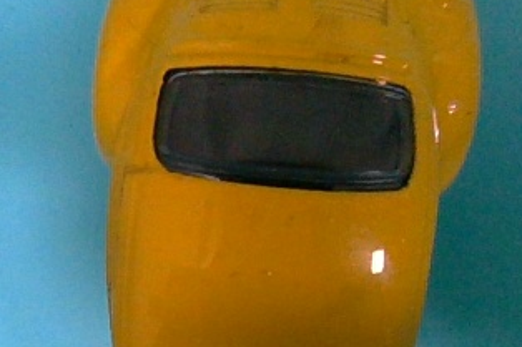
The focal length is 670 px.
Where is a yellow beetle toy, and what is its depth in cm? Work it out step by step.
Location: (281, 200)
Endpoints: (111, 190), (437, 222)
Span in the image = √((437 - 111)² + (222 - 190)²) = 328 px
Real span ≈ 3.5 cm
Depth = focal length × real span / span in the image = 670 × 3.5 / 328 = 7.1 cm
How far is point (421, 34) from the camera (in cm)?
7.6
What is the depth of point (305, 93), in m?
0.068
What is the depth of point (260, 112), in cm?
6.8
